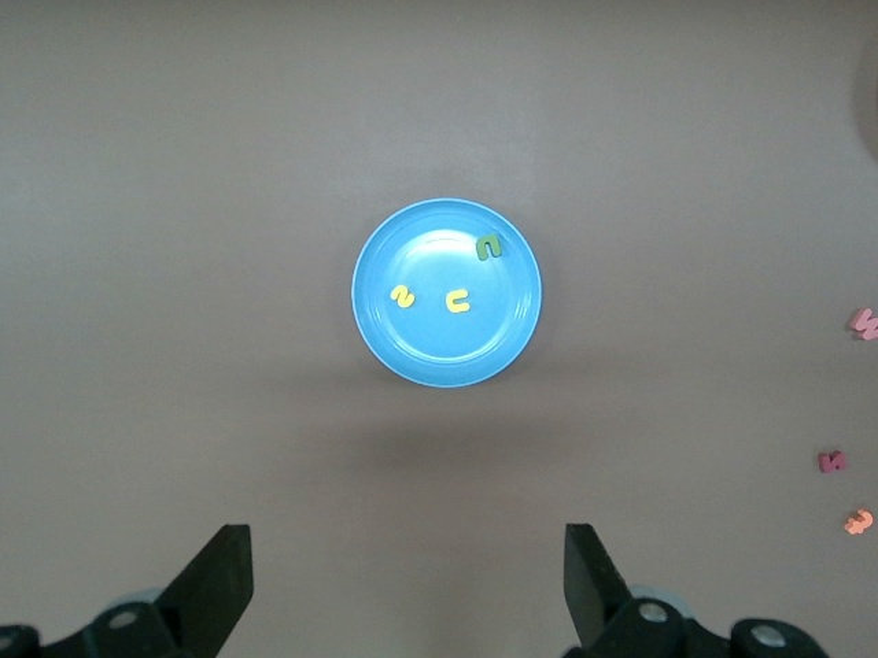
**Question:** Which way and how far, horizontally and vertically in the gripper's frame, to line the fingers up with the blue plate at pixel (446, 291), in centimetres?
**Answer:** right: 1.3 centimetres and up: 7.3 centimetres

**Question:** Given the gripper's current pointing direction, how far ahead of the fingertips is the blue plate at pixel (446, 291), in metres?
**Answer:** 0.416 metres

